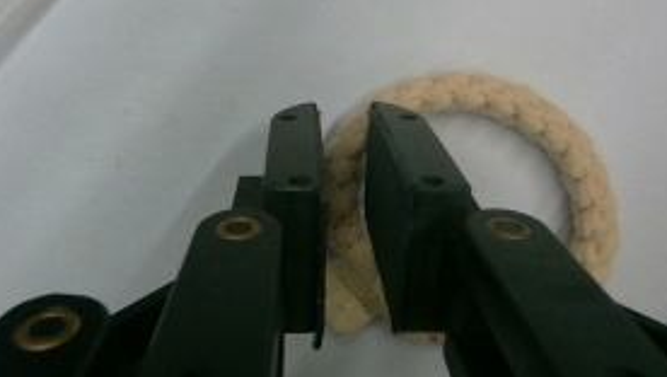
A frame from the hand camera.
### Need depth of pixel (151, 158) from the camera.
About 0.111 metres.

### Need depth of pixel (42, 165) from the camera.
About 0.111 metres.

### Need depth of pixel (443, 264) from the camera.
About 0.074 metres.

